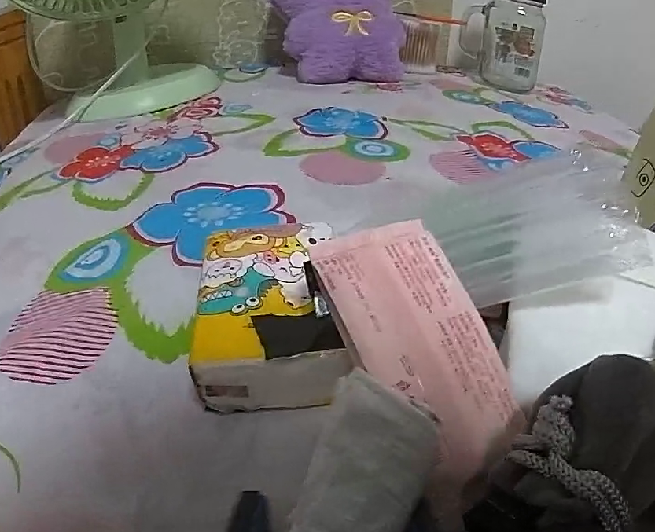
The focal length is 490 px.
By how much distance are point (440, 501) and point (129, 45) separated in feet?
1.684

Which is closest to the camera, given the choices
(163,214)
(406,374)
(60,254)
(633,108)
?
(406,374)

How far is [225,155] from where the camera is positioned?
1.067 ft

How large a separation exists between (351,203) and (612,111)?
2.515ft

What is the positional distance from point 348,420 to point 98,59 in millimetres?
633

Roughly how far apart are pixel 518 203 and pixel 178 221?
16.6cm

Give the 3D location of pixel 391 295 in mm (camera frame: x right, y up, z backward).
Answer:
(19, -8, -139)

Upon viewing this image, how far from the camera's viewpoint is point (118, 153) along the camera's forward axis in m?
0.343

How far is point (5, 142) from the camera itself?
52.2cm

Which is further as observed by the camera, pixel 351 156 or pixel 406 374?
pixel 351 156

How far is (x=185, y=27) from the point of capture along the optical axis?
0.564m

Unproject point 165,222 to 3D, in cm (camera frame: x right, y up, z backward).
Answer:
(-8.4, 2.5, -24.6)

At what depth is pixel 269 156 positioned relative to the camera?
0.322 metres

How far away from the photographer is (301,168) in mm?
303

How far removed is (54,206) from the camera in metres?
0.273

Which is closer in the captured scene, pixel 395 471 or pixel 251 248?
pixel 395 471

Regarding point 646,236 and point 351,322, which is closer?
point 351,322

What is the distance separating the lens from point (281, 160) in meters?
0.315

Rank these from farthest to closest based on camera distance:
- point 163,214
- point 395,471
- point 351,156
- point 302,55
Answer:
point 302,55
point 351,156
point 163,214
point 395,471

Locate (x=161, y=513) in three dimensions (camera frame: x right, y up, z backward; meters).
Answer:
(-0.047, -0.066, -0.116)

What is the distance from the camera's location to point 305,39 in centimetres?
49.2

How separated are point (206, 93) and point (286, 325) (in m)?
0.408

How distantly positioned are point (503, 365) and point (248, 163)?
0.744 feet
